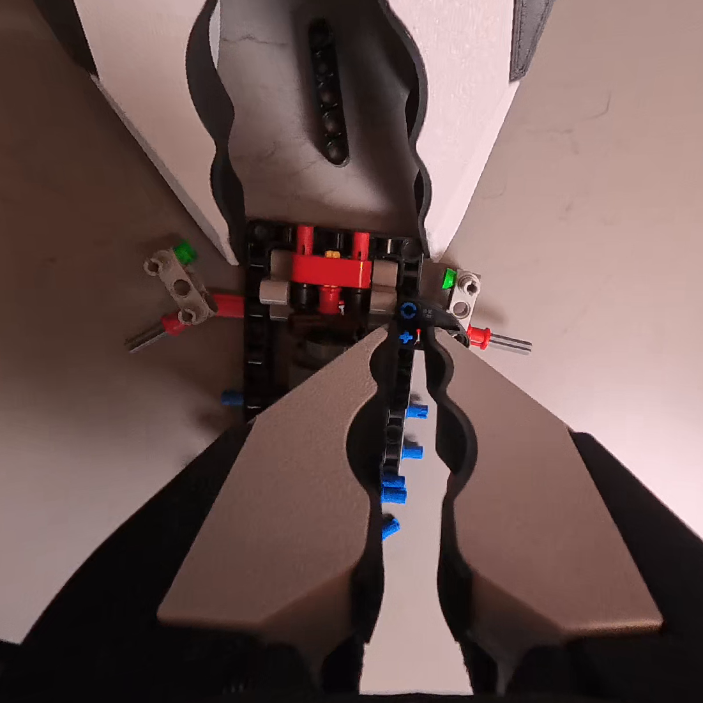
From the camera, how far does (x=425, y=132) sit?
0.399 feet

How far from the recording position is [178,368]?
19.2cm

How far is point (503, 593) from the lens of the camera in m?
0.063

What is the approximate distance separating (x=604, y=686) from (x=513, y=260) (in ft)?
0.465

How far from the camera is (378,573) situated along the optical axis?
0.240 feet

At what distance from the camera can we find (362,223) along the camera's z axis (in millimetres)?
175

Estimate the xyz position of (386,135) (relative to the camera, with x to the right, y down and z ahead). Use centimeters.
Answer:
(1.3, -6.9, 16.9)

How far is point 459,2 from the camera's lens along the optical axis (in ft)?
0.330

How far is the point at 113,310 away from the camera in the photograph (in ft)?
0.620

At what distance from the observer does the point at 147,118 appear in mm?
124

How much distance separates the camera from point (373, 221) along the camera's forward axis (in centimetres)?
17.5

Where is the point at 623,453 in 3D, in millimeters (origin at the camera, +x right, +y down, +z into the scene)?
(106, 40, 185)

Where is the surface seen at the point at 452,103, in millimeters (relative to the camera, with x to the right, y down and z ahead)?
(24, -55, 116)
